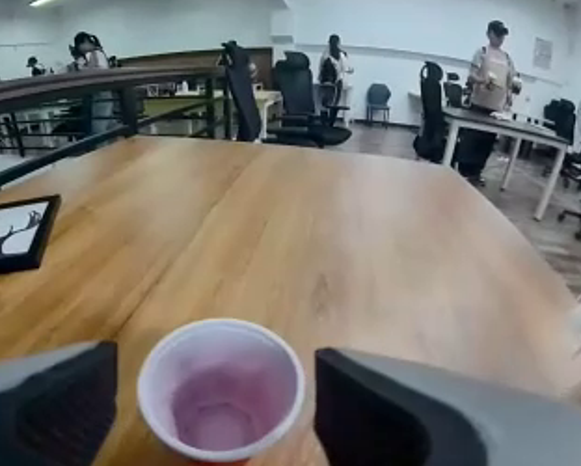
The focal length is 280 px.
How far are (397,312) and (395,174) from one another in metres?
0.463

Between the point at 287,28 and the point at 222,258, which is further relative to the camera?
the point at 287,28

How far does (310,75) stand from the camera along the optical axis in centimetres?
251.1

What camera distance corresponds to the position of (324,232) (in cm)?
40.8

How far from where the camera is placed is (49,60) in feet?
12.486

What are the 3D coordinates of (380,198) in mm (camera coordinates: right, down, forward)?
(169, -62, 536)

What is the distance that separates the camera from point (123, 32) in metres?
4.256

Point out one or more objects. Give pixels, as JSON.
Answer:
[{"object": "red cup", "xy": [220, 394]}]

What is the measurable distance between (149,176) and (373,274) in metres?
0.453

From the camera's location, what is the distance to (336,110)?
2.656 meters

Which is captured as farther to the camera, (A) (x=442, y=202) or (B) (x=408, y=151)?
(B) (x=408, y=151)

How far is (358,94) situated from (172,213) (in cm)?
544.5

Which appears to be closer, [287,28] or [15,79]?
[15,79]

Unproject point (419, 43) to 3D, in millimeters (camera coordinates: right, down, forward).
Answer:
(2461, -3207, 4403)

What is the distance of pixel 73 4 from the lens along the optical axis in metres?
3.757

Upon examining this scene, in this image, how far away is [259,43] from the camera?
15.182ft

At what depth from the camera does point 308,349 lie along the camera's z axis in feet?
0.782

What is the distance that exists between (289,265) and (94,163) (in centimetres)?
57.0
